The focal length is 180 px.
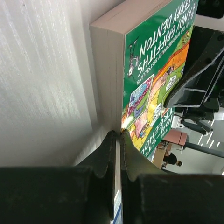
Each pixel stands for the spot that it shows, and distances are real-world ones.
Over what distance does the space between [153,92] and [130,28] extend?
8.3 cm

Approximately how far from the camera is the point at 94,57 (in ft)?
0.351

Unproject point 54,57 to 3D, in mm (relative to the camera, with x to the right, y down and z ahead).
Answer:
(-23, -22, 73)

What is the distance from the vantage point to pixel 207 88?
0.801ft

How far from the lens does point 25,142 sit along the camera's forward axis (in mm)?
67

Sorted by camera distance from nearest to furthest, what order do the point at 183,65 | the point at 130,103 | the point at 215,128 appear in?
the point at 130,103 < the point at 183,65 < the point at 215,128

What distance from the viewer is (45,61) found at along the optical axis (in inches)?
2.68

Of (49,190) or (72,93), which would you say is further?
(72,93)

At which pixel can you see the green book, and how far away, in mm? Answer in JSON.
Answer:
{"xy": [151, 70], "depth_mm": 140}

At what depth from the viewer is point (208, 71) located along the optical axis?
0.240 metres

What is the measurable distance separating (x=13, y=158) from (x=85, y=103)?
5.4 centimetres

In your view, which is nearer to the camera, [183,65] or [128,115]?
[128,115]

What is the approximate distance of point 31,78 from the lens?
0.210ft

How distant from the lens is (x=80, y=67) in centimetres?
9.4

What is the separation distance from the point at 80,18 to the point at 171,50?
0.342ft

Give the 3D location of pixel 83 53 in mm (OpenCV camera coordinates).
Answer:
(-15, -30, 95)

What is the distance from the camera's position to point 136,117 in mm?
152

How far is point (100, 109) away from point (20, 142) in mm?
75
